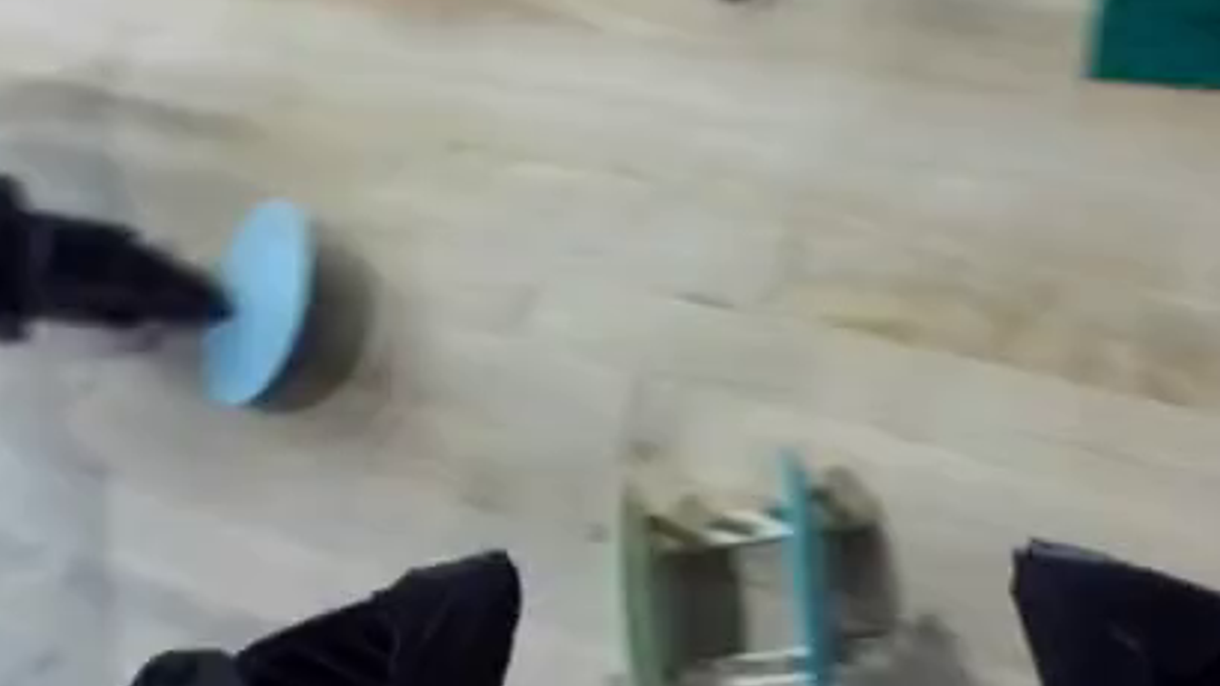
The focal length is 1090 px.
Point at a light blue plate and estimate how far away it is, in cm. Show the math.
Location: (252, 344)
Endpoints: (236, 403), (286, 204)
Apparent span = √((286 - 236)² + (403 - 204)²) = 205 px
Real span ≈ 11.1 cm
Depth = focal length · real span / apparent span = 1090 · 11.1 / 205 = 59.0 cm
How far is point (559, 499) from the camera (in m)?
0.564
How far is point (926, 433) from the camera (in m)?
0.525
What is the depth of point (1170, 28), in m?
0.527
